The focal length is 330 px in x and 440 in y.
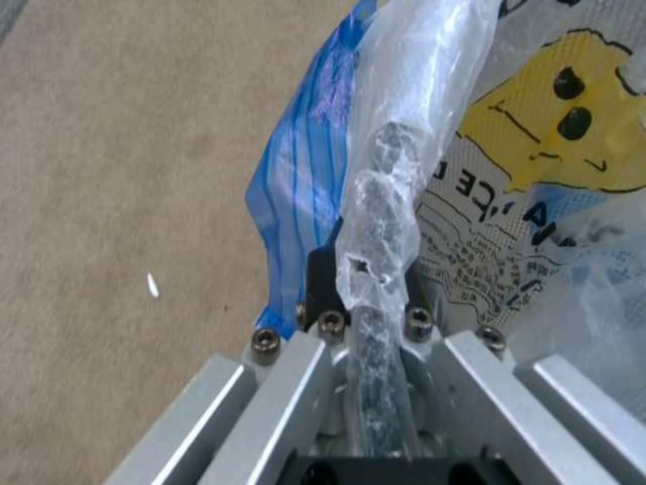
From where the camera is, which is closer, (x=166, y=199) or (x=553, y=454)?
(x=553, y=454)

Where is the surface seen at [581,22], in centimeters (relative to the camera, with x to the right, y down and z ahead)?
(10.6, -6.8, 13.3)

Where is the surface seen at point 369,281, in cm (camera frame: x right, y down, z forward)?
(1.5, 0.9, 10.5)

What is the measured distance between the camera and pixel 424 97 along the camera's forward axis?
4.28 inches

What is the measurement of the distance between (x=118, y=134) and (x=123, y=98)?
53 mm

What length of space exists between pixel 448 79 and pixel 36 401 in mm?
508

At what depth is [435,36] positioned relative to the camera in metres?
0.109

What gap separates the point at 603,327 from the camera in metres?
0.197

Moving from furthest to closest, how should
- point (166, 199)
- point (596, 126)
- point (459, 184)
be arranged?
point (166, 199) > point (459, 184) > point (596, 126)

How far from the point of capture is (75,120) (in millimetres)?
506

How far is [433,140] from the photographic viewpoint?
0.111 meters

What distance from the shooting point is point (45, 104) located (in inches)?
20.17

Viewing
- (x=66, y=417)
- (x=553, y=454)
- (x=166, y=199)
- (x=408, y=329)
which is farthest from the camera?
(x=166, y=199)

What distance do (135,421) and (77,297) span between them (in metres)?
0.150

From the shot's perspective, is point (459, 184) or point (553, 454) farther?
point (459, 184)

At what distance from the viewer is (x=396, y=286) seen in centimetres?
10.6

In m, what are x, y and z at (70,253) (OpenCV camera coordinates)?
(-0.347, 0.009, 0.443)

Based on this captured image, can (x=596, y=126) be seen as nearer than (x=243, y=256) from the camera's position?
Yes

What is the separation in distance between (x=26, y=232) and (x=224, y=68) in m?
0.342

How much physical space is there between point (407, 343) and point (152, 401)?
1.293ft

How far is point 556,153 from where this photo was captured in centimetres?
17.1

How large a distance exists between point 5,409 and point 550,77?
572 mm

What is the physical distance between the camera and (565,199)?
0.593ft
